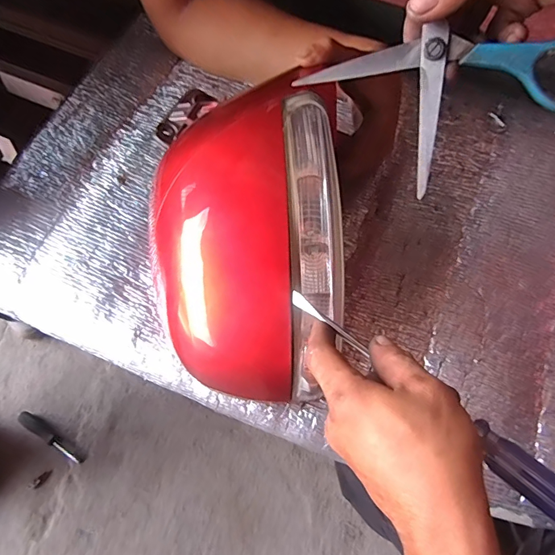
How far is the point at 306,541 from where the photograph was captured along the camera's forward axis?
0.677 meters

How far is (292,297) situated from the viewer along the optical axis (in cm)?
31.5

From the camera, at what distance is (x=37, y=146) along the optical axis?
1.604ft

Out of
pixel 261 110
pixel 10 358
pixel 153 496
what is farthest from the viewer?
pixel 10 358

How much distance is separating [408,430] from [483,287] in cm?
23.5

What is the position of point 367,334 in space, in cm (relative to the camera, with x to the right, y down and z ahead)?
(8.5, 5.5, 39.3)

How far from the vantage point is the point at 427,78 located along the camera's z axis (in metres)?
0.297

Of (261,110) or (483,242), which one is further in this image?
(483,242)

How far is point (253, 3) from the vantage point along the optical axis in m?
0.490

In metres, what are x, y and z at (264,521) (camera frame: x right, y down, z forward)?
(-0.023, 0.426, 0.699)

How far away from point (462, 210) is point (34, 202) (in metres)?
0.436

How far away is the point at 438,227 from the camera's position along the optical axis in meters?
0.434

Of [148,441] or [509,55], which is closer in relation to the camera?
[509,55]

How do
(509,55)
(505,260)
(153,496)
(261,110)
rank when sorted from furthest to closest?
(153,496) > (505,260) > (261,110) > (509,55)

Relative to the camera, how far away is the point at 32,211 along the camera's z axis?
45.3 centimetres

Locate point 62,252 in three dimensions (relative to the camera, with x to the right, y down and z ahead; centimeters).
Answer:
(-21.0, -2.2, 43.5)

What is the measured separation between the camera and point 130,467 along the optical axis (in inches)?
29.43

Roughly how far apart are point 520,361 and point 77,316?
0.410 meters

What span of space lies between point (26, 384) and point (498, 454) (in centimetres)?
87.2

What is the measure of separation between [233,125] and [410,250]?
0.201m

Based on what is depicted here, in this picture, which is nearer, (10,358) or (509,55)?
(509,55)

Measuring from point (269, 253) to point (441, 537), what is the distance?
0.212 m

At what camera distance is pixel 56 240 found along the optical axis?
440mm
